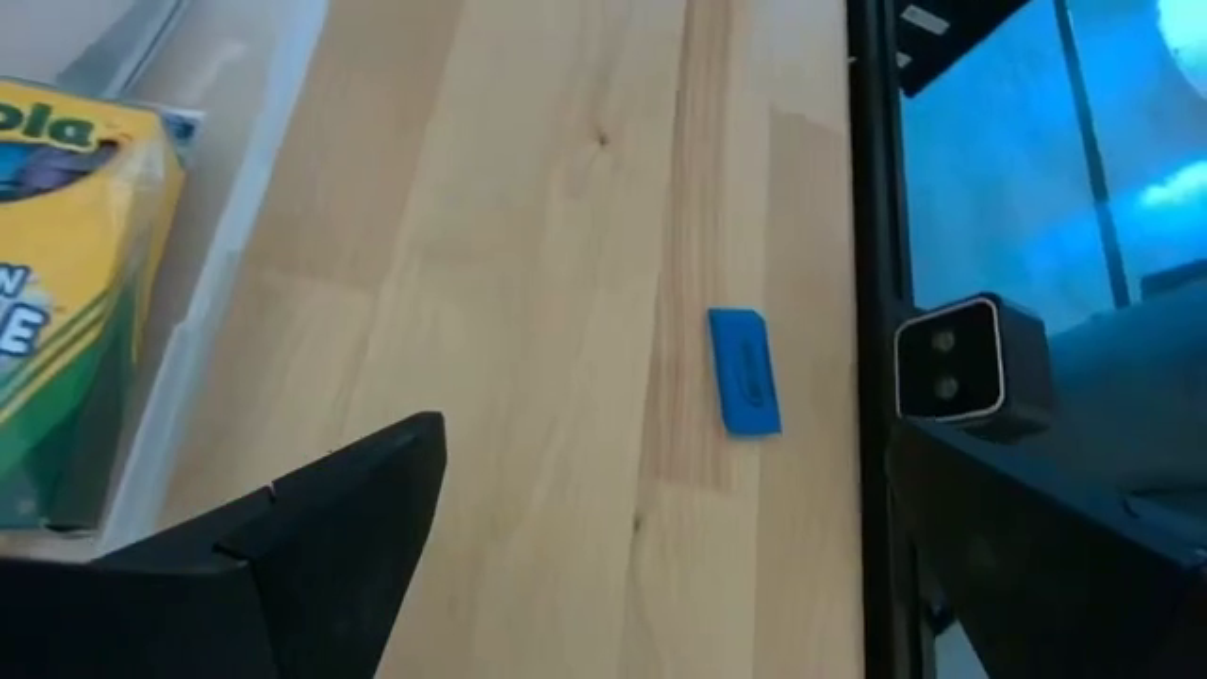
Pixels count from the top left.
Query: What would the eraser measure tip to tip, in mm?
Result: Somewhere around 50 millimetres.
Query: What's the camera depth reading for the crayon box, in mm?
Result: 128 millimetres, roughly.
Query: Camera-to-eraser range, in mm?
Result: 230 millimetres or so.
